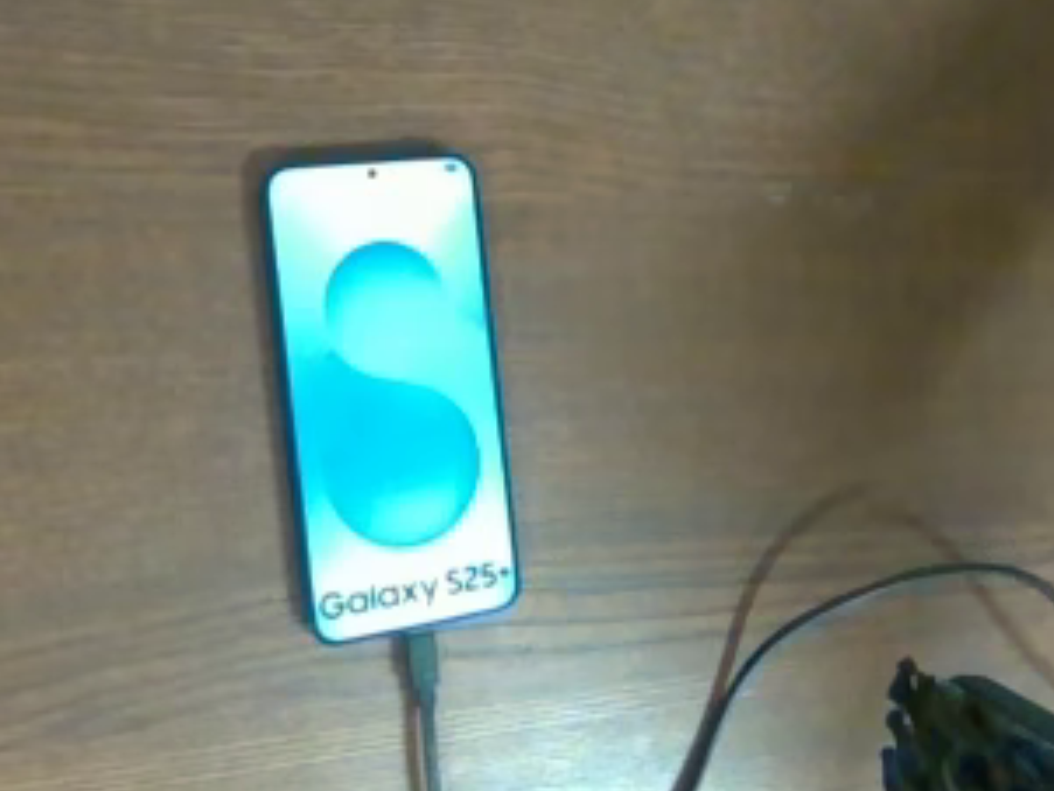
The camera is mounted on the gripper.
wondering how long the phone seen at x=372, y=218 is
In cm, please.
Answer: Approximately 15.7 cm.
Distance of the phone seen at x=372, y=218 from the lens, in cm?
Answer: Its depth is about 38.0 cm.
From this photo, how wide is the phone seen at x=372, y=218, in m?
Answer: The phone seen at x=372, y=218: about 0.076 m.
